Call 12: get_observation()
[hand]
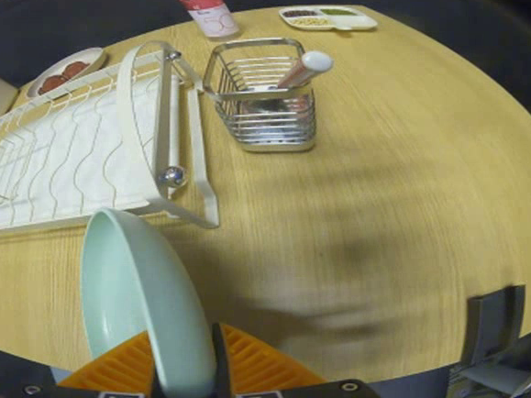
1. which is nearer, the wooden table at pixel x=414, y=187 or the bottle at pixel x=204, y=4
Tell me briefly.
Going with the wooden table.
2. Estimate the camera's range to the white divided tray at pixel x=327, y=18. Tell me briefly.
Close to 38.2 cm.
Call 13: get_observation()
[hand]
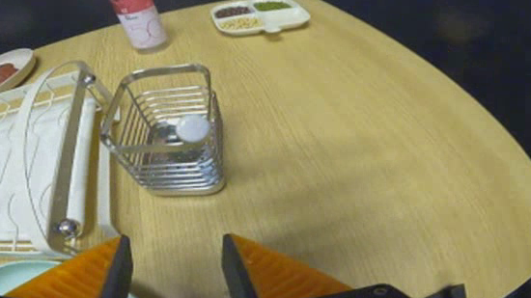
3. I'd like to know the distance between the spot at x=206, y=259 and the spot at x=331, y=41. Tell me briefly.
My estimate is 37.8 cm.
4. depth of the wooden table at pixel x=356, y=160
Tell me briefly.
About 28.6 cm from the camera.
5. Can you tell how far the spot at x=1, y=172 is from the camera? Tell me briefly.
I'd estimate 26.6 cm.
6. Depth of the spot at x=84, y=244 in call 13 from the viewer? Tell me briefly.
I'd say 22.1 cm.
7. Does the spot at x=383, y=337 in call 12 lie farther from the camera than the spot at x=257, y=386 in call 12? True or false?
True.
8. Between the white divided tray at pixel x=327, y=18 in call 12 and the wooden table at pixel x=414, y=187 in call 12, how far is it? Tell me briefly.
It comes to 33.5 cm.
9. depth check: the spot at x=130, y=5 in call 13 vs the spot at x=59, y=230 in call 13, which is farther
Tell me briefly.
the spot at x=130, y=5 in call 13
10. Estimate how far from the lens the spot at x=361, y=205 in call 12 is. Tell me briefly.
24.0 cm, roughly.
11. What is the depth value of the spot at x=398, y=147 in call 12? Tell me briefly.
Around 26.1 cm.
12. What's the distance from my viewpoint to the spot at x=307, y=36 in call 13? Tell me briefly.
It's roughly 45.6 cm from the lens.
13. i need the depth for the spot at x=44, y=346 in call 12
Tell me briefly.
21.7 cm.
